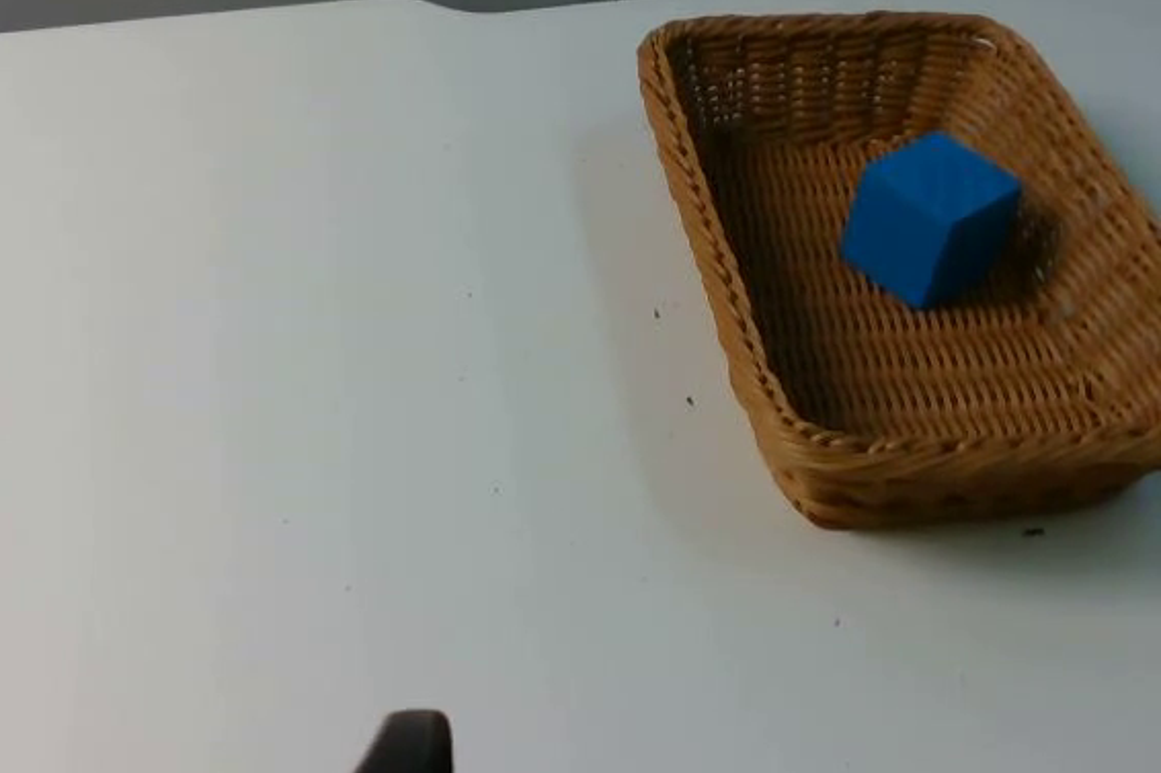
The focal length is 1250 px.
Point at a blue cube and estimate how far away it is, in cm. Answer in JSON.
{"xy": [926, 234], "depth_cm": 53.2}
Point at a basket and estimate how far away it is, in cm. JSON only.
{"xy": [1008, 402], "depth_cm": 52.5}
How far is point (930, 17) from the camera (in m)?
0.62
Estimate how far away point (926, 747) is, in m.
0.43
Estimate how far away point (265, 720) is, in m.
0.43
